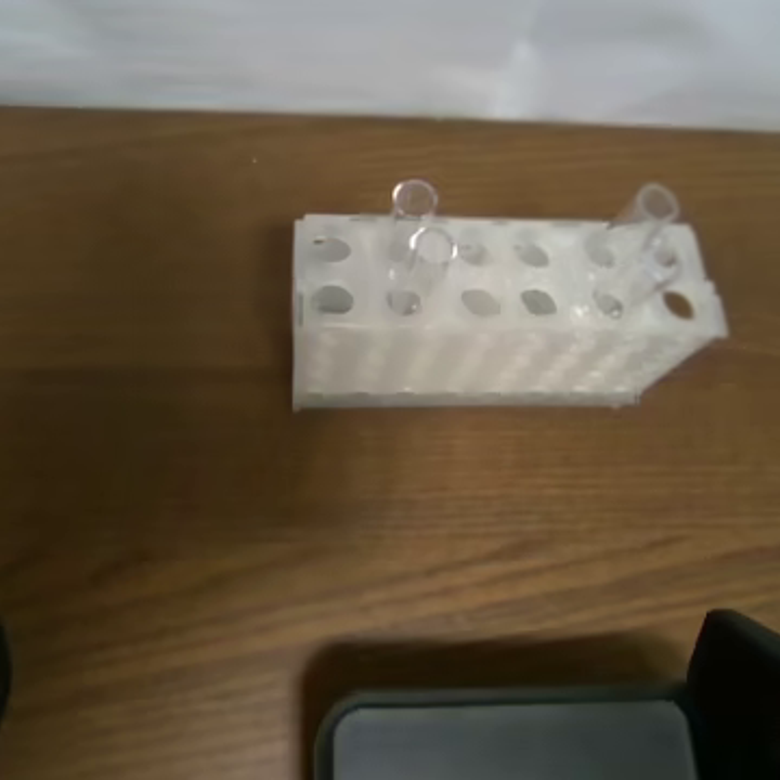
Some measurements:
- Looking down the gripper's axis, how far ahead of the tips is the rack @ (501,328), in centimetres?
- About 20.1 cm
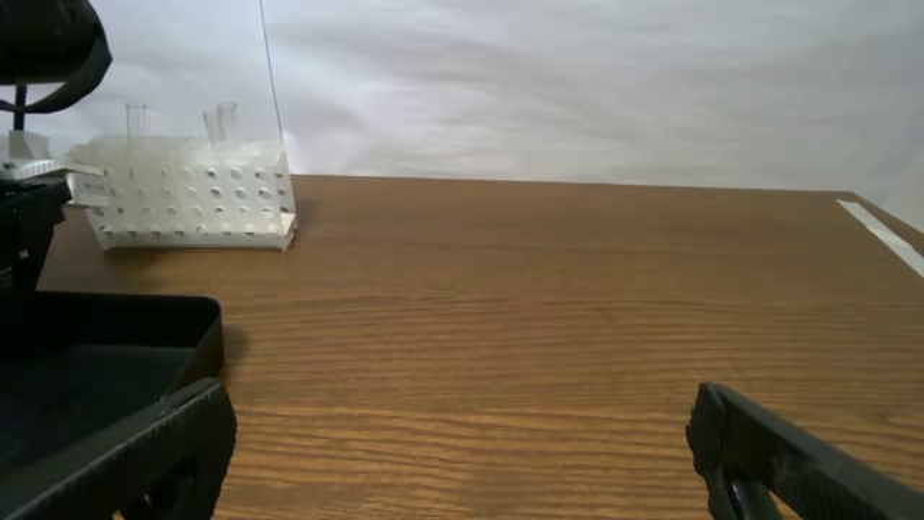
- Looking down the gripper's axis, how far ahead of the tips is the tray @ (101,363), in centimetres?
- About 17.8 cm
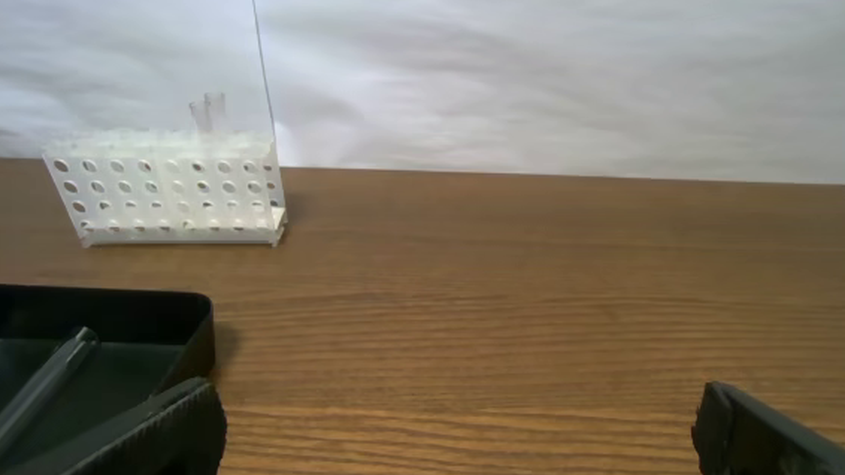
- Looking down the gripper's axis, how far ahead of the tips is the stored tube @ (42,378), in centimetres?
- About 15.6 cm
